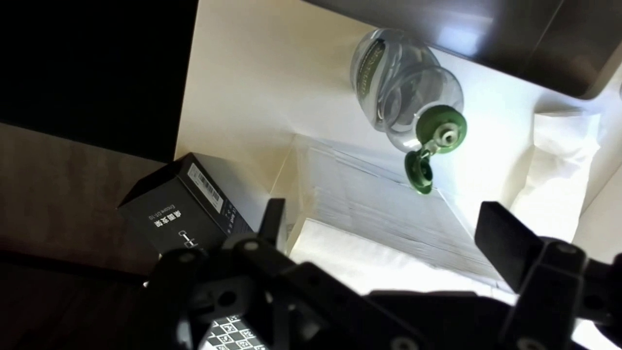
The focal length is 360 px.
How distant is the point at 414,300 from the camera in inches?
3.69

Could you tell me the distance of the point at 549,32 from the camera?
56.4 cm

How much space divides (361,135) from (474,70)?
0.501 feet

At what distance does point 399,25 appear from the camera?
0.527 metres

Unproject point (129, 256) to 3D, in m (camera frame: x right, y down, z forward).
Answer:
(-0.819, 0.353, 1.582)

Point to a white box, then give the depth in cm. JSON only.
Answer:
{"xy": [359, 194], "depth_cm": 39.2}

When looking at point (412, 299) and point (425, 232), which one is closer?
point (412, 299)

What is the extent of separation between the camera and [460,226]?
1.396 feet

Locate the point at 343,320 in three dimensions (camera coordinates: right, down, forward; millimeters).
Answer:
(6, 31, 76)

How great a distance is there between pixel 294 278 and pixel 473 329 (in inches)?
1.73

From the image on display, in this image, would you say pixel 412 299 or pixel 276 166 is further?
pixel 276 166

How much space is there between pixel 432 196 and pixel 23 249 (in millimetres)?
1787

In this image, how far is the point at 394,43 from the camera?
310 mm

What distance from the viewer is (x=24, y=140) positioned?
1.314m

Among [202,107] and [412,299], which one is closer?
[412,299]

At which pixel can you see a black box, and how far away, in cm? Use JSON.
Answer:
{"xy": [180, 204], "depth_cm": 40.9}

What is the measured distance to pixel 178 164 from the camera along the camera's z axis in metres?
0.429

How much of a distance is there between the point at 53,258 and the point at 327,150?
1.657m

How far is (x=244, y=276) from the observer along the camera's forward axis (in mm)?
109
